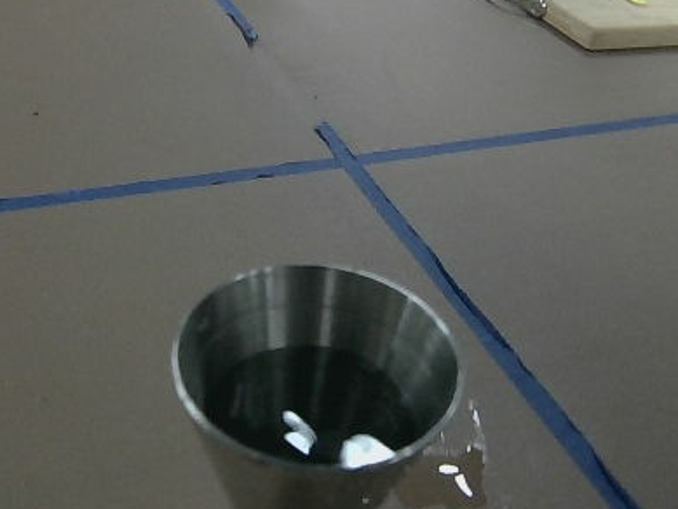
Compute the depth of the surface at [528, 483] in camera coordinates.
Options: 571 mm | 266 mm
266 mm
Answer this for the image: the surface at [654, 447] closer to the camera than the surface at [211, 204]?
Options: No | Yes
Yes
How far is it from the surface at [211, 204] over to the surface at [528, 483]?
Options: 334 mm | 105 mm | 188 mm
188 mm
How much distance separates the camera from the surface at [267, 190]?
Options: 387 mm | 223 mm
387 mm
In the actual world, the surface at [396, 227] is how far from the surface at [654, 447]?
Options: 145 mm | 79 mm
145 mm
how far is it the surface at [223, 88] to the surface at [108, 318]
Options: 76 mm | 124 mm | 202 mm
202 mm
Give the depth of the surface at [223, 88] relative to the camera.
Options: 468 mm | 247 mm
468 mm
What is the distance between the camera and the surface at [108, 318]?
Options: 306 mm | 214 mm
306 mm
